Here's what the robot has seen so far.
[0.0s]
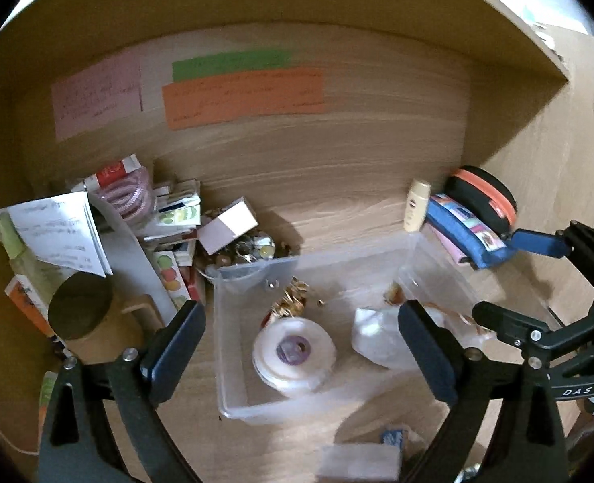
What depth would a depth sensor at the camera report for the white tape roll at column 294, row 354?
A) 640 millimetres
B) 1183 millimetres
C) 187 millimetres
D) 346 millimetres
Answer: C
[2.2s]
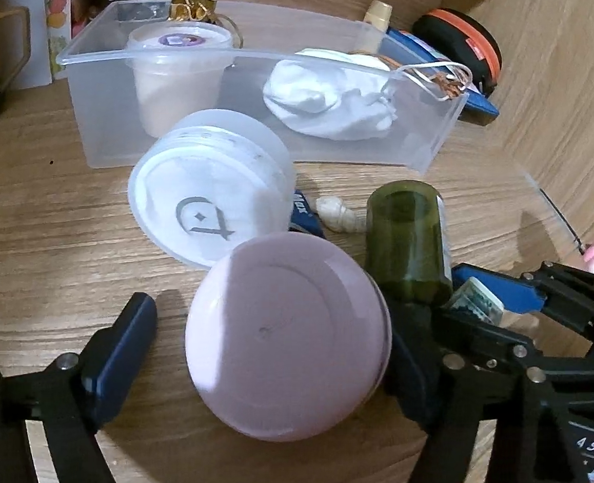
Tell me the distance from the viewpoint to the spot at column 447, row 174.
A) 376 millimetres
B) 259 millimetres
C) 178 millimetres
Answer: B
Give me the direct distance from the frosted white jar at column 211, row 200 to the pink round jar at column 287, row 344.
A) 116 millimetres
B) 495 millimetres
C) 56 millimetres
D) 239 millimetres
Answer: C
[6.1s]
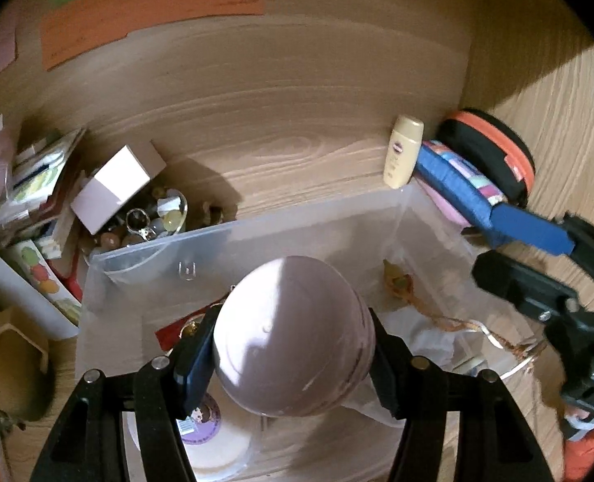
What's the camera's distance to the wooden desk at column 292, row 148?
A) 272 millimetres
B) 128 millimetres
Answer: A
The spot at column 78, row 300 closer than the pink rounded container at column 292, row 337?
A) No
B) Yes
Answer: A
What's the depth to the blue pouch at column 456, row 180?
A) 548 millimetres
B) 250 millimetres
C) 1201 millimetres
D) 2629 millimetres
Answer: B
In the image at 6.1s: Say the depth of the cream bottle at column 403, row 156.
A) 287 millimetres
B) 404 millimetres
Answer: A
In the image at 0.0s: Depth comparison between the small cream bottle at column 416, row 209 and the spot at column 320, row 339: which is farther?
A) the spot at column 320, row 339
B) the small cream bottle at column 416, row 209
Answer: B
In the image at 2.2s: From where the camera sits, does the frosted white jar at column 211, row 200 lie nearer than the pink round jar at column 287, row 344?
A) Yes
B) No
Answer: B
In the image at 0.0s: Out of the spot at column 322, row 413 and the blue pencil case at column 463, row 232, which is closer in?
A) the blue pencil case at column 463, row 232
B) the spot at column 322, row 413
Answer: B
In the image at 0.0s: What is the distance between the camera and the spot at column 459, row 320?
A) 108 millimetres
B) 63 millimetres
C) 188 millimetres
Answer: C
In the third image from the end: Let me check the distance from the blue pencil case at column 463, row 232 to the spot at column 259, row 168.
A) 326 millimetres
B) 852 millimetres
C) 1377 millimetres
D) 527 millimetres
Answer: A
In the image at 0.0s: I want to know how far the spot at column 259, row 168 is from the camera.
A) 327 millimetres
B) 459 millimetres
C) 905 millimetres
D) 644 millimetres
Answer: A
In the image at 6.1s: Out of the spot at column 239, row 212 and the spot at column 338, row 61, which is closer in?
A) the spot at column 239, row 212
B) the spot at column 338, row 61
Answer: B
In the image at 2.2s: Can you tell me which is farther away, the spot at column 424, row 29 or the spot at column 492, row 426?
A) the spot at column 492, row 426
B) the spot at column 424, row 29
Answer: B
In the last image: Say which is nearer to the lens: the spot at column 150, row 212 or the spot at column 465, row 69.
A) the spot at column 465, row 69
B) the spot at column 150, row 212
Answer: B
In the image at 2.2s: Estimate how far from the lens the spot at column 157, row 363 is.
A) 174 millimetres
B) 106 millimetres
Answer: B
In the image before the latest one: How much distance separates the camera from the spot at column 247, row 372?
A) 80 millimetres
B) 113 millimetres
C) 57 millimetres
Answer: A
